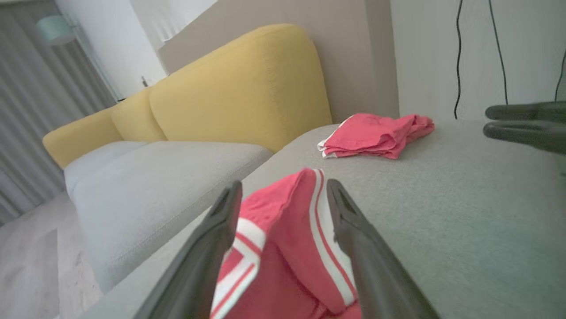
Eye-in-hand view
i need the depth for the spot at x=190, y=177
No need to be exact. 613 millimetres.
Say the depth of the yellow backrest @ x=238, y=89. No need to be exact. Maybe 731 millimetres.
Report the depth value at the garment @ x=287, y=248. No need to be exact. Roughly 138 millimetres from the viewpoint.
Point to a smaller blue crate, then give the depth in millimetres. I don't see the smaller blue crate anywhere in the frame.
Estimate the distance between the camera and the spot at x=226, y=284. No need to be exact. Its depth is about 121 millimetres.
